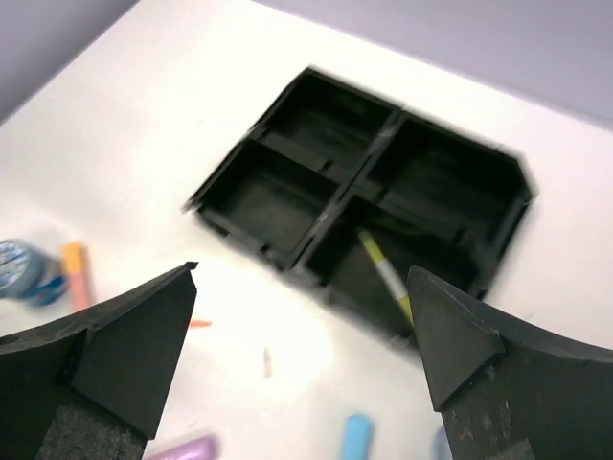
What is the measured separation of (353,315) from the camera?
0.428 metres

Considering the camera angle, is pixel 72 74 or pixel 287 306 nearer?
pixel 287 306

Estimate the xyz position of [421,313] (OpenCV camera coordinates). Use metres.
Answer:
(0.037, 0.030, 0.130)

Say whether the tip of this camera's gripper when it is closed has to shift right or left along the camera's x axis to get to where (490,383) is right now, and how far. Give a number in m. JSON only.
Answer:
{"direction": "right", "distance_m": 0.043}

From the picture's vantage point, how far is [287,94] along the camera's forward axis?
0.516 meters

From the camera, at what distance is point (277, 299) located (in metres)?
0.444

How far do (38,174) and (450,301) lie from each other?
64.4 centimetres

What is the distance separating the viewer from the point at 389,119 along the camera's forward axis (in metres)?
0.440

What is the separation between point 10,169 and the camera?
56.4 cm

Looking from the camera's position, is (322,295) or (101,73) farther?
(101,73)

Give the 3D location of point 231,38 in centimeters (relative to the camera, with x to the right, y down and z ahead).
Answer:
(-14.3, -32.1, 63.7)

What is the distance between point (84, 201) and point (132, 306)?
0.511 metres

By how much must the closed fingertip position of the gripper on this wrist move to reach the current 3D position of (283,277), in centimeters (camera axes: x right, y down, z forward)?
(-3.1, 4.1, 30.5)

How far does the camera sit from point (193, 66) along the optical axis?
61.8 centimetres

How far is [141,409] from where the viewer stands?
0.105 m

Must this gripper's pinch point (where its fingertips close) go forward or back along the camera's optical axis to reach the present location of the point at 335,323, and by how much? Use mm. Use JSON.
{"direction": "forward", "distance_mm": 277}

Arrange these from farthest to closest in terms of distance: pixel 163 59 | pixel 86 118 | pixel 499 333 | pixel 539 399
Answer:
pixel 163 59
pixel 86 118
pixel 499 333
pixel 539 399

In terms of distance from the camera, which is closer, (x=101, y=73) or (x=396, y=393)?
(x=396, y=393)

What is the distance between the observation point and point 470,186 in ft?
1.540

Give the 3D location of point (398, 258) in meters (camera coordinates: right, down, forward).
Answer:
(0.100, 0.037, 0.447)

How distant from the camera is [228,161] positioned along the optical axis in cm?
47.9

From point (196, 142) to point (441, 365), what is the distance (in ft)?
1.692

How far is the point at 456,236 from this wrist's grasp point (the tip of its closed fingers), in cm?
27.2

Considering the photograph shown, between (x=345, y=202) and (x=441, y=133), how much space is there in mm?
141

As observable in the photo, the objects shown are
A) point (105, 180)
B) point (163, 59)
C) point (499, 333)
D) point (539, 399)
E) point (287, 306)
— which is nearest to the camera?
point (539, 399)

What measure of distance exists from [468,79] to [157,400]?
59.0 cm

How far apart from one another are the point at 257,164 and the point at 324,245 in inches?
6.96
